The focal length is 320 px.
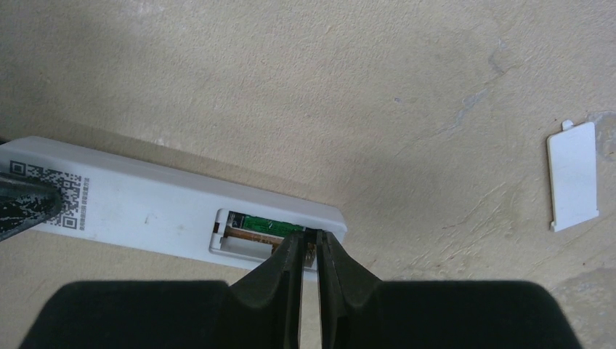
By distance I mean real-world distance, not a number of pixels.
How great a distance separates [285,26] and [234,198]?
77 mm

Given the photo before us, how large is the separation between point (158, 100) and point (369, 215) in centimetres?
11.7

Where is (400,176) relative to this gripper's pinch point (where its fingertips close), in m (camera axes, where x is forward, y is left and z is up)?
(0.015, -0.047, 0.028)

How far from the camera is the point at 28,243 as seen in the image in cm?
16.0

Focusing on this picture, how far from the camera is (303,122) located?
14.9cm

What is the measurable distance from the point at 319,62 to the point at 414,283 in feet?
0.402

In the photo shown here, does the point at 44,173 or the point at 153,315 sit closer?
the point at 153,315

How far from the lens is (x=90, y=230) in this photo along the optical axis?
0.448 feet

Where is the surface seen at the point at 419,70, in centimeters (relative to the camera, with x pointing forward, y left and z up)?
(14.4, -4.9, 5.0)

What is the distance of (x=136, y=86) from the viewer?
13.6cm

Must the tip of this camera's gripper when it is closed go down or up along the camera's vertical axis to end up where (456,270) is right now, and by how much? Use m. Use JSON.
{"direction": "down", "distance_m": 0.029}

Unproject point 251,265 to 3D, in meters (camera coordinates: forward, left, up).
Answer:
(0.152, 0.030, -0.042)

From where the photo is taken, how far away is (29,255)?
163 millimetres

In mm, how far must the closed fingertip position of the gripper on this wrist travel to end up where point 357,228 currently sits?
36

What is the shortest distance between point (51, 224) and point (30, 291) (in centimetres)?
6.9

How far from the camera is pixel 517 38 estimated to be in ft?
0.468

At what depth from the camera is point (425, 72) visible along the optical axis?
145 millimetres

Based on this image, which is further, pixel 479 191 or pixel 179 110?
pixel 479 191

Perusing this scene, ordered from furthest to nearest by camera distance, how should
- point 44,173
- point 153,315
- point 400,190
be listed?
1. point 400,190
2. point 44,173
3. point 153,315

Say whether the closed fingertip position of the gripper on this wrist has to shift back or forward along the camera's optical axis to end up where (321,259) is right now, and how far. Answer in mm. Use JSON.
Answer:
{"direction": "back", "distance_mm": 25}

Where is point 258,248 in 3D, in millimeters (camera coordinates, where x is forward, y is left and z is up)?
(153, 27, -33)

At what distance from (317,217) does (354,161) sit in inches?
1.33

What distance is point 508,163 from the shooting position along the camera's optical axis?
166 millimetres

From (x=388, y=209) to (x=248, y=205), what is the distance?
7.5 centimetres

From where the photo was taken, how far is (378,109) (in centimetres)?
14.9

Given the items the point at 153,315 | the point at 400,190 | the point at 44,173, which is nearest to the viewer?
the point at 153,315

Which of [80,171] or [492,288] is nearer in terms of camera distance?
[492,288]
